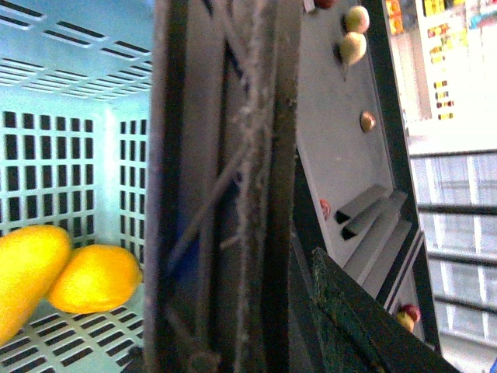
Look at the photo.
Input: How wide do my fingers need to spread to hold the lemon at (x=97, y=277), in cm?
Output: 6.7 centimetres
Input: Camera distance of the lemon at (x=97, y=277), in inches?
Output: 11.5 inches
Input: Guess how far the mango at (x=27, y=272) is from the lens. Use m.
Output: 0.250 metres
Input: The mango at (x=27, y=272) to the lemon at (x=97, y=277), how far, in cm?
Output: 5.7 centimetres
